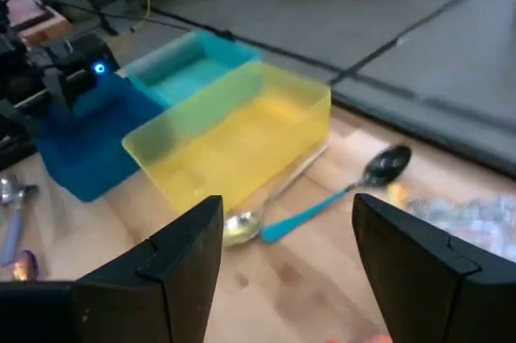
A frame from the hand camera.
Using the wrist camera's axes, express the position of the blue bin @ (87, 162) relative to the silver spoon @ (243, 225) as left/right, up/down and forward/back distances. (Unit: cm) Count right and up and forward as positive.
-21.9, 6.9, 8.3
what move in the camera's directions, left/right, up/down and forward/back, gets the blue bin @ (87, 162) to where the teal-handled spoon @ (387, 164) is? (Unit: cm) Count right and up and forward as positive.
38.7, -0.1, -6.4
